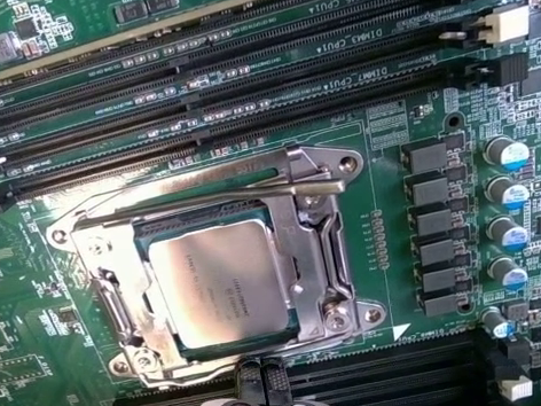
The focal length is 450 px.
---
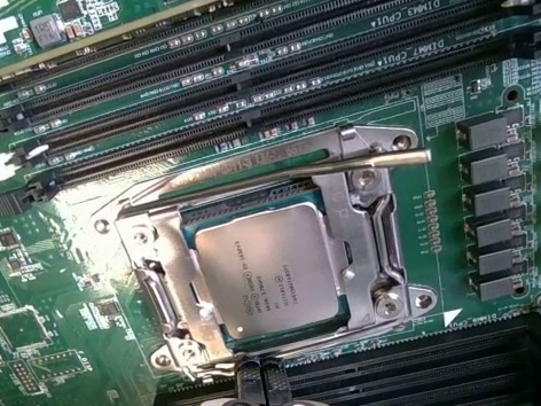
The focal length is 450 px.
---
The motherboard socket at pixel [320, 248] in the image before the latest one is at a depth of 14 centimeters.
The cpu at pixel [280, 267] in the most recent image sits 14 centimeters from the camera.
